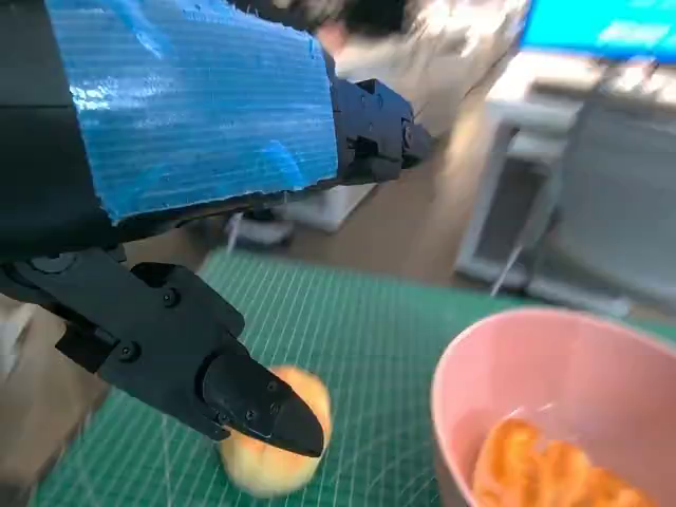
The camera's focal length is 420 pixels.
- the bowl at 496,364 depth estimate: 28.5 centimetres
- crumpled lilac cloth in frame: NO
